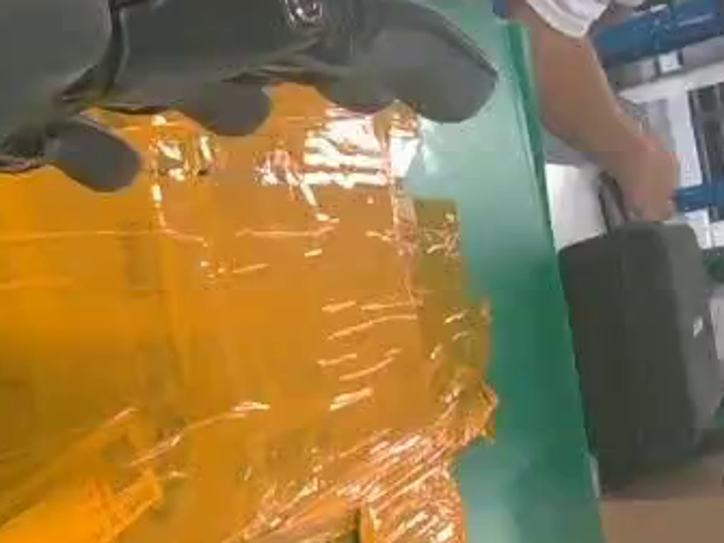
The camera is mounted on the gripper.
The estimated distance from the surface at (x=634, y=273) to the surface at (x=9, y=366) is 0.72 meters.
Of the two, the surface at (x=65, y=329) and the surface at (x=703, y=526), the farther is the surface at (x=703, y=526).
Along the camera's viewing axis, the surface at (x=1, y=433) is 0.28 meters out.
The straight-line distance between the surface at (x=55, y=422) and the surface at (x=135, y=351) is 0.05 meters.
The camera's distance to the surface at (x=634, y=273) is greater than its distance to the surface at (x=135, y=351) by 0.56 meters.
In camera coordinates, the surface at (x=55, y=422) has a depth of 0.30 meters.
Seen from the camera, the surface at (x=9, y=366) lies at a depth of 0.29 meters.
